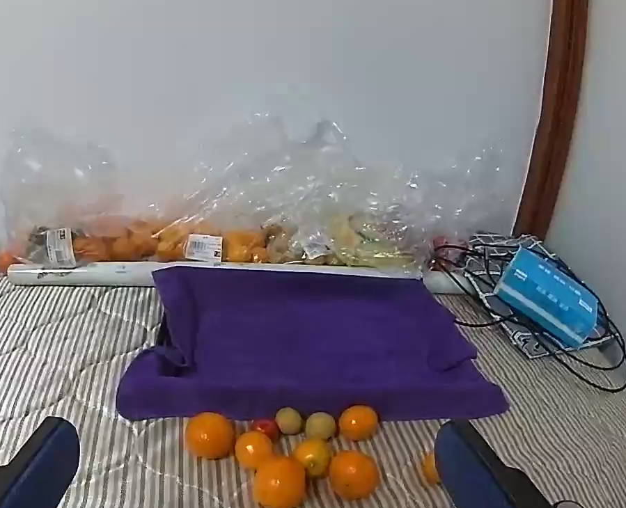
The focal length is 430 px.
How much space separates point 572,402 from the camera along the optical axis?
1.452ft

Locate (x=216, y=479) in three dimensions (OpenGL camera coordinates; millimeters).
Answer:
(-75, -182, -306)

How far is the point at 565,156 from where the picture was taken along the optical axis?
2.416 ft

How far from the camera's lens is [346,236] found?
61.1cm

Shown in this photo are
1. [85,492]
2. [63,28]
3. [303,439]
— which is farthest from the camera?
[63,28]

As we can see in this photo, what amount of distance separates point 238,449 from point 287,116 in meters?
0.498

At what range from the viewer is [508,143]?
2.507 ft

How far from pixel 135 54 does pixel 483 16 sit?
0.583 m

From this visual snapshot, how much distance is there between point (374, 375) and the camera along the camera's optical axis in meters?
0.441

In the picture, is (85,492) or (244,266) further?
(244,266)

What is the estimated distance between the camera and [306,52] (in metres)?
0.607

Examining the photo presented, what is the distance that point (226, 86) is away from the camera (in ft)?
1.971

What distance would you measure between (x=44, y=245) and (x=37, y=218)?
43mm

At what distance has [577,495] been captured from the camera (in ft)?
1.045

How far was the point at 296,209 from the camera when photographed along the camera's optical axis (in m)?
0.637

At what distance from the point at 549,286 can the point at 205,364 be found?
467 mm

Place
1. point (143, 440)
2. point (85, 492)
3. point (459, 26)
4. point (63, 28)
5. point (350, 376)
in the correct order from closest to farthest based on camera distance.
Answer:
point (85, 492) < point (143, 440) < point (350, 376) < point (63, 28) < point (459, 26)

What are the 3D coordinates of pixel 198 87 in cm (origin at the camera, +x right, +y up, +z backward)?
(-16.3, 25.3, -59.0)

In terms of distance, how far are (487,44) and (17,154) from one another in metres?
0.742

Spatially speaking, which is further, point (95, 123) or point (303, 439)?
point (95, 123)

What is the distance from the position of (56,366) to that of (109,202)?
233 millimetres

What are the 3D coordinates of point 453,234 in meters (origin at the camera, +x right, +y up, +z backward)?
(0.230, 0.034, -0.675)
